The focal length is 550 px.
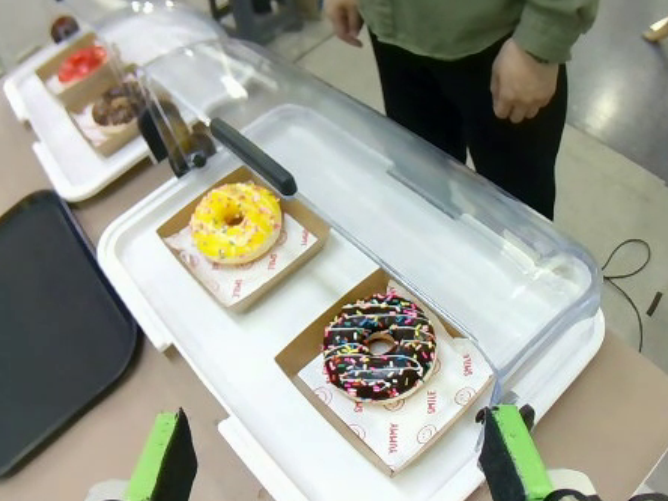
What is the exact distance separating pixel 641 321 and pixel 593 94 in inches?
35.85

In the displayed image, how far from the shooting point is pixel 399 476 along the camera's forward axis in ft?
1.284

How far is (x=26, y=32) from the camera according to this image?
2.868 meters

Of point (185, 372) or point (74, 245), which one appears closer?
point (185, 372)

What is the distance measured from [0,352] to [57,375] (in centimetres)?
10.4

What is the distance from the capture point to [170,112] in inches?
21.98

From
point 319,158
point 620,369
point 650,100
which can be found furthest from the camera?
point 650,100

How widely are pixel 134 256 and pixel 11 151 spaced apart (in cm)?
39.2

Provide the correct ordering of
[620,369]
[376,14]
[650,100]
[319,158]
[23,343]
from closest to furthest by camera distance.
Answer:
[319,158], [620,369], [23,343], [376,14], [650,100]

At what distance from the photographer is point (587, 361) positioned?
15.60 inches

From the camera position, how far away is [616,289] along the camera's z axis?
1353mm

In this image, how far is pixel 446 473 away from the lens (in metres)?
0.386

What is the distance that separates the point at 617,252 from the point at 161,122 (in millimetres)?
1321

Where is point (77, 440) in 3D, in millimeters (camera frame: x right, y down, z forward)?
(-247, 179, 459)

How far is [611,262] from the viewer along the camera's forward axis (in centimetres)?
140.2

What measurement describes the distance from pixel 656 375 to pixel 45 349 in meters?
0.597

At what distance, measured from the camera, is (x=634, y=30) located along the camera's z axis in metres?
1.941

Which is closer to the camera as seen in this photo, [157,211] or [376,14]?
[157,211]

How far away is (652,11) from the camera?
2003 millimetres

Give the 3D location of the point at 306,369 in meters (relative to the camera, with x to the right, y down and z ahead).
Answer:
(-0.024, 0.099, 0.448)

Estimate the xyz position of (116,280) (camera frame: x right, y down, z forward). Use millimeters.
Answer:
(-222, 30, 525)

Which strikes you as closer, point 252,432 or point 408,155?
point 408,155

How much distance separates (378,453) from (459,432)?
0.065 metres
